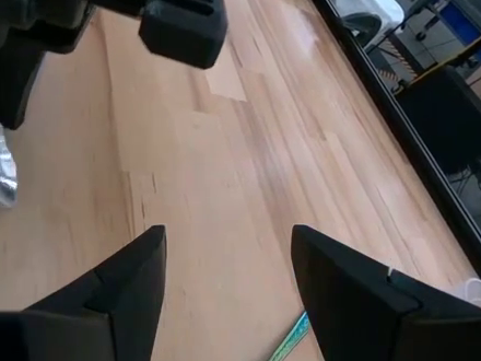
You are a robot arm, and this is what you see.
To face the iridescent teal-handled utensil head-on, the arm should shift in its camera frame down.
